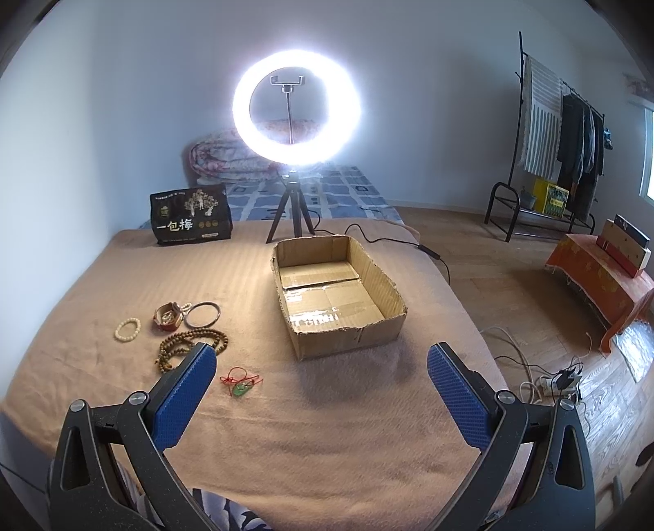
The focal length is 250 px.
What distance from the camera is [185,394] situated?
7.4 centimetres

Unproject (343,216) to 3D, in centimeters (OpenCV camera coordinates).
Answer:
(7.4, -18.3, 82.3)

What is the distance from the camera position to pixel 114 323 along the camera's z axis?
14.47 inches

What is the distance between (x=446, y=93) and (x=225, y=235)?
6.028 ft

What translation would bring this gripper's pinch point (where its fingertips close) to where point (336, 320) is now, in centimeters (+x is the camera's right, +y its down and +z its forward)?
(2.3, 4.3, 27.5)

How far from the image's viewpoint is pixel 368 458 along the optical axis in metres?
0.225

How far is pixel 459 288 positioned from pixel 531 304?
1.381 ft

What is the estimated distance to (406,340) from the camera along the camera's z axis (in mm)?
377

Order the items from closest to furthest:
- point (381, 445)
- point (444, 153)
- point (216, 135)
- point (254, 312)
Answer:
point (381, 445)
point (254, 312)
point (216, 135)
point (444, 153)

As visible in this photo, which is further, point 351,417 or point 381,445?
point 351,417

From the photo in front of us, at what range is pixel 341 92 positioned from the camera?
410 mm

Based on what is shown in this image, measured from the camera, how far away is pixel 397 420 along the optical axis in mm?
264

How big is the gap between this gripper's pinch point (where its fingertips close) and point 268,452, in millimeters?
208

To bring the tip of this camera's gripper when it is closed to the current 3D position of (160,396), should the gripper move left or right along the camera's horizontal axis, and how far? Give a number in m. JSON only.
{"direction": "left", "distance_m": 0.055}

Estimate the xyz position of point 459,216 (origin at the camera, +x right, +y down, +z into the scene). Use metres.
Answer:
(1.112, -0.447, 1.782)

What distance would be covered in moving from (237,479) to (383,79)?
1.992 metres

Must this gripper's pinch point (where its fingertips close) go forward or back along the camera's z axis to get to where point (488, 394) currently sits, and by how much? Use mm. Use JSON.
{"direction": "back", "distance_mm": 65}

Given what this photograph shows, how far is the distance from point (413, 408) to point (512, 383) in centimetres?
62.5

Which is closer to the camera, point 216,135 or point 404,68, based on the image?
point 216,135

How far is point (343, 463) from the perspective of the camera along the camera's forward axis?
0.727 feet

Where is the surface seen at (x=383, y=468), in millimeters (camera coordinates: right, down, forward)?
(70, 223, 213)

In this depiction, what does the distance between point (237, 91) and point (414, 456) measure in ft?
2.299

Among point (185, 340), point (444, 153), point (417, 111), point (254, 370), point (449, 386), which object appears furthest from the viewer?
point (444, 153)

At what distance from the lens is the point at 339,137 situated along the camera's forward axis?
47.0 cm

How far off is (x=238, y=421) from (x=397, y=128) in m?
1.881

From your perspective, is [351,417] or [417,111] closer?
[351,417]

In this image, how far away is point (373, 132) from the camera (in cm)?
156.2
